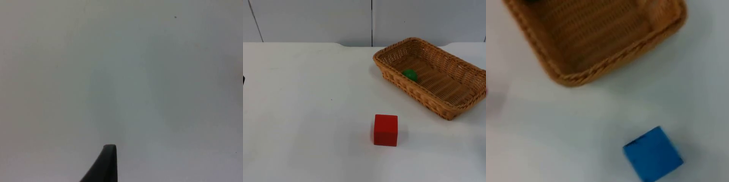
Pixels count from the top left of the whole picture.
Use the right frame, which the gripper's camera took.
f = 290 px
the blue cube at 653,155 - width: 5.0 centimetres
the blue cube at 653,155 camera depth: 32.1 centimetres
